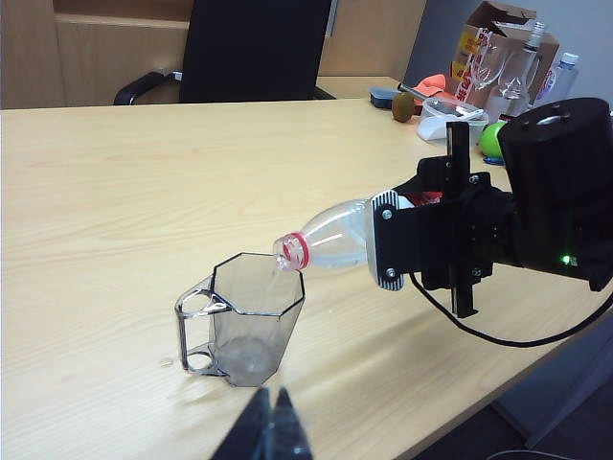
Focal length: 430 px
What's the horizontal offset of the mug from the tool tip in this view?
About 1.7 inches to the left, I think.
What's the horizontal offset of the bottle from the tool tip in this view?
About 0.8 inches to the right, I think.
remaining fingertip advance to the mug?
7.9 inches ahead.
